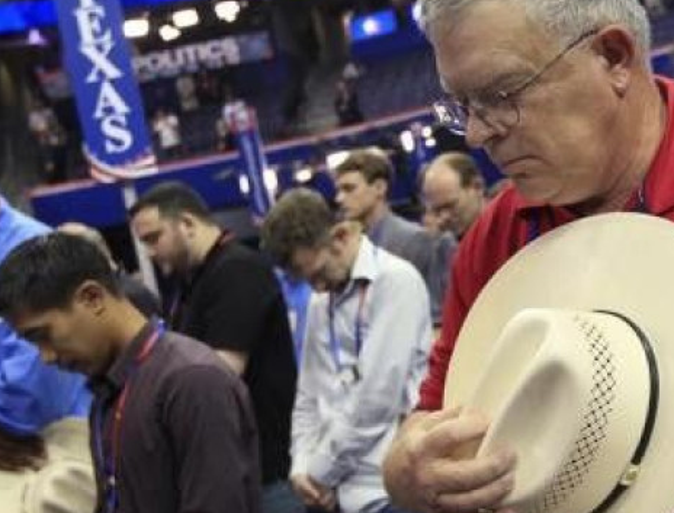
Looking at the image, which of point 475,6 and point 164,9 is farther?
point 164,9

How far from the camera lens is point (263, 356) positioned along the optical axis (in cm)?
410

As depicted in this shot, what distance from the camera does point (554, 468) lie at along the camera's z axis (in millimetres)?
1152

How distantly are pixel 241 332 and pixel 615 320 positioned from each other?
2.84 metres

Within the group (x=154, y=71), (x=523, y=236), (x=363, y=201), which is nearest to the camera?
(x=523, y=236)

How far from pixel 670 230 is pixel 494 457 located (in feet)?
1.00

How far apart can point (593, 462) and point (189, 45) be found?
2883 cm

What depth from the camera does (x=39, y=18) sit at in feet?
86.8

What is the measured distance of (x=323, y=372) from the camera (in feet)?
12.8

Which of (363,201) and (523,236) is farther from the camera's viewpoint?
(363,201)

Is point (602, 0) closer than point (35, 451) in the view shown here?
Yes

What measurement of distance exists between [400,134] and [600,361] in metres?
18.5

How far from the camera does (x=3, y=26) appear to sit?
26196 millimetres

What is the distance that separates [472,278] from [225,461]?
1118 mm

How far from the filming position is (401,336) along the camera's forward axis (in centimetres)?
370

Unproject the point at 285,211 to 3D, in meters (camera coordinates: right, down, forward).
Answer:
(-0.17, -0.15, 3.86)

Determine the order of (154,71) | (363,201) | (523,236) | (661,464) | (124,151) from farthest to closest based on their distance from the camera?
(154,71), (124,151), (363,201), (523,236), (661,464)

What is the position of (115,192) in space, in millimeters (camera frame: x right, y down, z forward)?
(-4003, -1158, 20710)

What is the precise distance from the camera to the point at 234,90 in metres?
28.7

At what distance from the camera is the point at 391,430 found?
3.70 m

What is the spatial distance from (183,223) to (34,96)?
2466 centimetres

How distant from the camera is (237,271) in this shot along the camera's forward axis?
13.2ft

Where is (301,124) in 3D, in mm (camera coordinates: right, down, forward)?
(-827, -3083, 26450)
